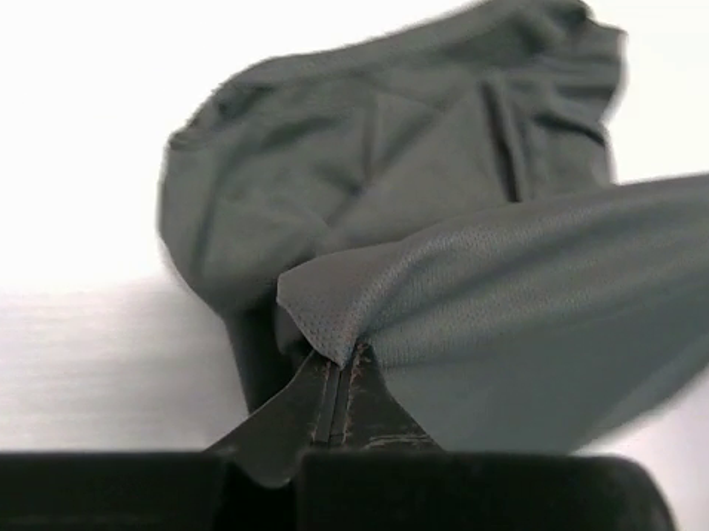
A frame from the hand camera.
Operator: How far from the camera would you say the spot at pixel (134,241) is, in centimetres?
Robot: Depth: 23.0 cm.
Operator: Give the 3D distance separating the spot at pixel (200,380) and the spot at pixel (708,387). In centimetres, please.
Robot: 29.4 cm
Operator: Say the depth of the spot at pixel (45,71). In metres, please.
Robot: Approximately 0.213 m.
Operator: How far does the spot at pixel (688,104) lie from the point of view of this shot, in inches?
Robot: It's 12.0 in away.
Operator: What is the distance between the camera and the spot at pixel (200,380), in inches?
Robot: The camera is 9.7 in from the spot at pixel (200,380).
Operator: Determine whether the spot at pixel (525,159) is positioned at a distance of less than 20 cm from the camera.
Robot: No
